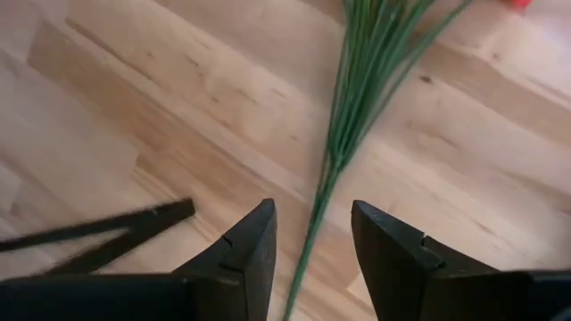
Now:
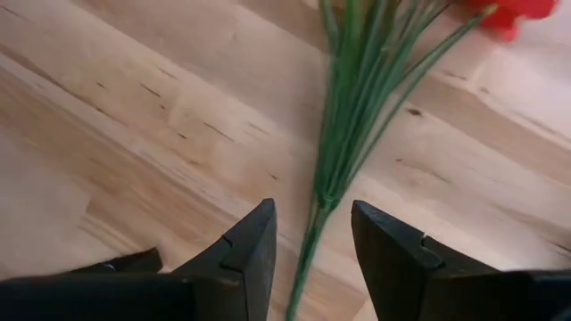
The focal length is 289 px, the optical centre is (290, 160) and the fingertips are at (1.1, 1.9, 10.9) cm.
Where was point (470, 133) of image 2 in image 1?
[480, 99]
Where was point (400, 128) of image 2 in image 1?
[410, 94]
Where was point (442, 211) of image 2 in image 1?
[449, 175]
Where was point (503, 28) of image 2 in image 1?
out of view
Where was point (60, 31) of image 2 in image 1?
[119, 10]
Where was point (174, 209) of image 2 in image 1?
[206, 165]
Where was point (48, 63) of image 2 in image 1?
[110, 38]
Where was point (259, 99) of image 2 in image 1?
[282, 67]
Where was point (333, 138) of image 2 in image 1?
[345, 104]
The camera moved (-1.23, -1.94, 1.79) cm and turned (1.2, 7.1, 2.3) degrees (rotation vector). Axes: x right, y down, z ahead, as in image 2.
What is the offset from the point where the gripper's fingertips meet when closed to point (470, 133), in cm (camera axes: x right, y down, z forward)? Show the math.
Same point in image 1: (480, 99)
Lens distortion: small
Corrected for the turn = (480, 99) rotated by (-1.2, -7.1, -2.3) degrees = (429, 103)
Shift in x = 429 − 470 = -41 px
Pixels from centre = 429 − 290 = 139 px
Depth = (focal length × move right − pixels from centre × move ahead) ÷ shift = (289 × (-1.23) − 139 × 1.79) ÷ (-41) = (-355.47 − 248.81) ÷ (-41) = -604.28 ÷ (-41) = 14.7 cm
Right of the camera = (x − centre x) × depth ÷ focal length = (470 − 290) × 14.7 ÷ 289 = 9.2 cm
Down from the camera = (y − centre y) × depth ÷ focal length = (133 − 160) × 14.7 ÷ 289 = -1.4 cm
Offset = (right, down, depth) − fingertips = (9.2, -1.4, 14.7) − (1.1, 1.9, 10.9) = (8.1, -3.3, 3.8) cm
Between the fingers? no
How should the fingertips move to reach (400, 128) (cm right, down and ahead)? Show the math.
Same point in image 1: (410, 94)
Lens distortion: small
Corrected for the turn = (410, 94) rotated by (-1.2, -7.1, -2.3) degrees = (367, 99)
Shift in x = 367 − 400 = -33 px
Pixels from centre = 367 − 290 = 77 px
Depth = (focal length × move right − pixels from centre × move ahead) ÷ shift = (289 × (-1.23) − 77 × 1.79) ÷ (-33) = (-355.47 − 137.83) ÷ (-33) = -493.3 ÷ (-33) = 14.9 cm
Right of the camera = (x − centre x) × depth ÷ focal length = (400 − 290) × 14.9 ÷ 289 = 5.7 cm
Down from the camera = (y − centre y) × depth ÷ focal length = (128 − 160) × 14.9 ÷ 289 = -1.6 cm
Offset = (right, down, depth) − fingertips = (5.7, -1.6, 14.9) − (1.1, 1.9, 10.9) = (4.6, -3.5, 4.0) cm
Between the fingers? no
